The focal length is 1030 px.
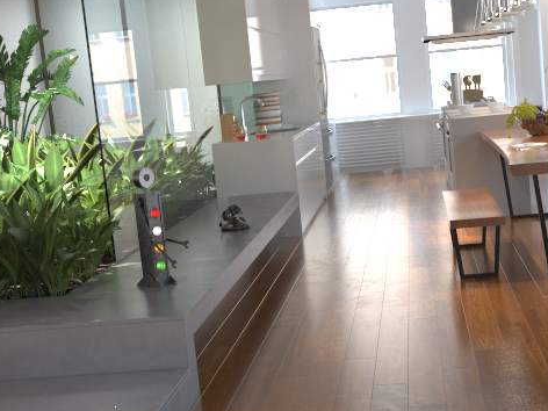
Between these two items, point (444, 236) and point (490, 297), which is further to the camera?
point (444, 236)

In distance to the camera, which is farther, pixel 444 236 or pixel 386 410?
pixel 444 236

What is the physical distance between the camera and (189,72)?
7918mm

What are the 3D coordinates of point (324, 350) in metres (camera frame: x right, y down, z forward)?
(0.24, 0.68, 4.81)

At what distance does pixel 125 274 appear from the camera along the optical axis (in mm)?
5255

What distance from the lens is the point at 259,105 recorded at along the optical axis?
378 inches

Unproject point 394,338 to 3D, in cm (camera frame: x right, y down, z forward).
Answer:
(58, 64, 489)

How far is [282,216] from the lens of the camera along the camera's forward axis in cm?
734

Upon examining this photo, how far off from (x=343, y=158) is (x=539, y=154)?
7.48 metres

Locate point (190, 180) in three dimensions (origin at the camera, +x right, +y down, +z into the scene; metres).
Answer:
(-0.61, -0.18, 7.64)

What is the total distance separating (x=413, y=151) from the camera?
13312 mm

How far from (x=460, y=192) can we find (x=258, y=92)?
164 inches

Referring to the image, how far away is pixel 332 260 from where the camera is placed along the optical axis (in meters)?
7.15

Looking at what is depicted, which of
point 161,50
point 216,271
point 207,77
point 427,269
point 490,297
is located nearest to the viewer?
point 216,271

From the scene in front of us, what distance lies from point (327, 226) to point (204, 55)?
1.78 m

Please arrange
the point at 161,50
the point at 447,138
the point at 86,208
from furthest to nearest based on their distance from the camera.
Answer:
the point at 447,138, the point at 161,50, the point at 86,208

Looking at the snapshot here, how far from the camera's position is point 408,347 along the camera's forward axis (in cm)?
470

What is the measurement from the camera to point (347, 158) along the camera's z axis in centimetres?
1333

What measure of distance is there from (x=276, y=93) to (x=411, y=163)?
12.1ft

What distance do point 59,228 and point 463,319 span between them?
2.11 meters

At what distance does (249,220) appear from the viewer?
6.90m

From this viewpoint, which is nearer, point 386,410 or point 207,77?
point 386,410

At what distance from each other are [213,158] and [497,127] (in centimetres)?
234
